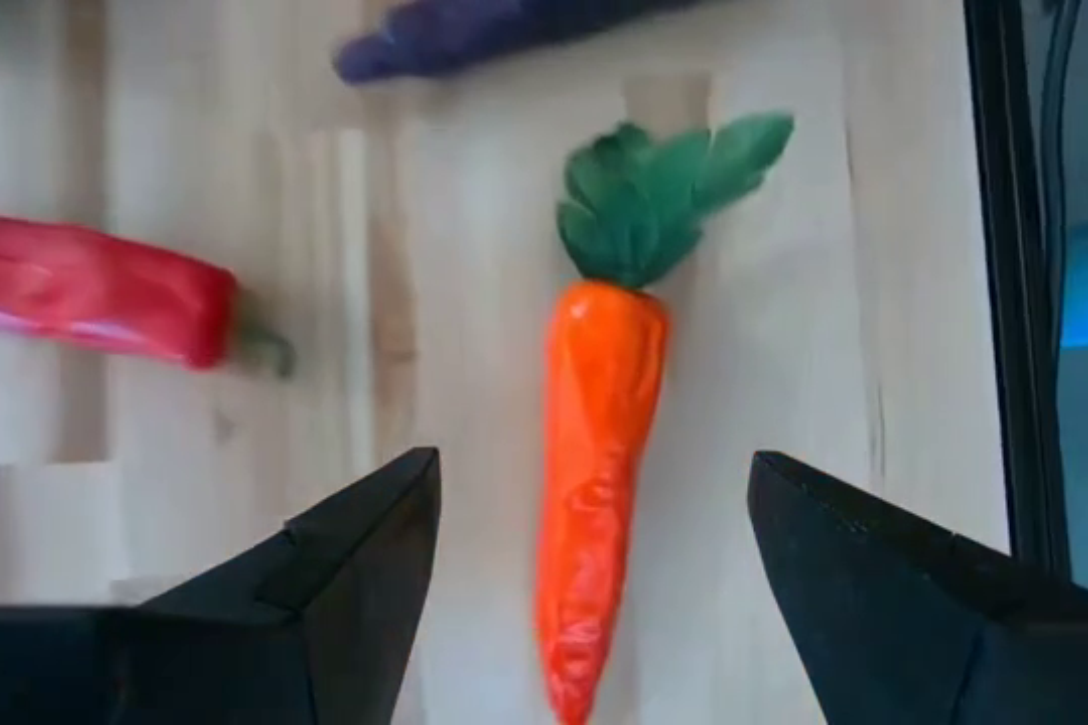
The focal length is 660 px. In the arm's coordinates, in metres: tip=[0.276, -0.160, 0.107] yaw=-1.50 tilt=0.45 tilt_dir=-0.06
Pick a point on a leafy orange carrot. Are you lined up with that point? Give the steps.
Leafy orange carrot: at (593, 484)
Where the gripper would land: (564, 458)
Error right in the picture ≈ 0.008 m
Error up in the picture ≈ -0.009 m
Picture right, in the arm's axes = (cos(yaw), sin(yaw)) = (cos(-1.50), sin(-1.50)) = (0.071, -0.997)
Picture up, in the arm's axes = (-sin(yaw), cos(yaw)) = (0.997, 0.071)
Move = error right × picture right + error up × picture up = 0.008 × (0.071, -0.997) + (-0.009) × (0.997, 0.071) = (-0.008, -0.009) m
Goal = tip + move = (0.276, -0.160) + (-0.008, -0.009) = (0.268, -0.169) m
Length of the move = √((-0.008)² + (-0.009)²) = 0.012 m
Lined up (within 0.02 m)? 0.012 < 0.02, so yes
